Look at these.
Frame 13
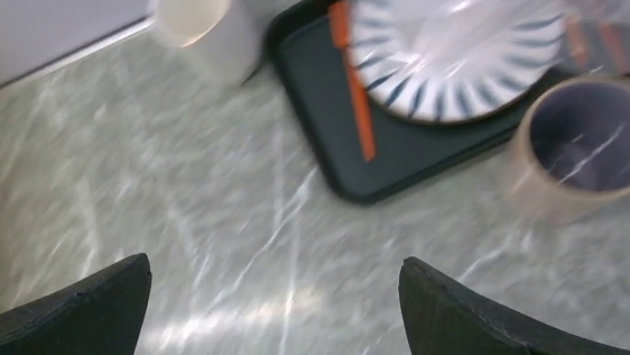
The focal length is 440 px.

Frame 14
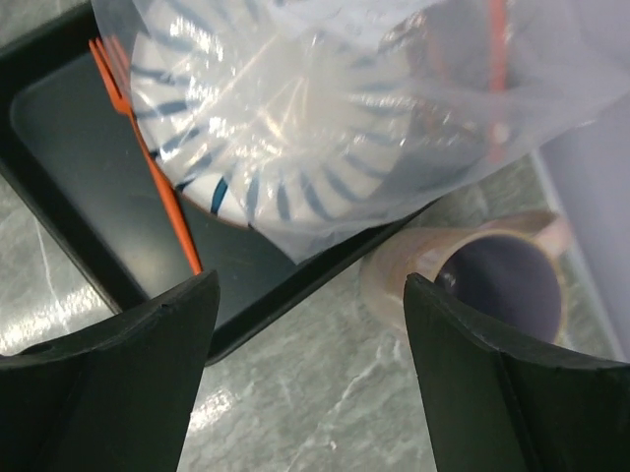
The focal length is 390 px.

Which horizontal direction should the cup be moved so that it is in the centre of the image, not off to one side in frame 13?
Right.
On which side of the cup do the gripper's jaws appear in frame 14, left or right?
Left.
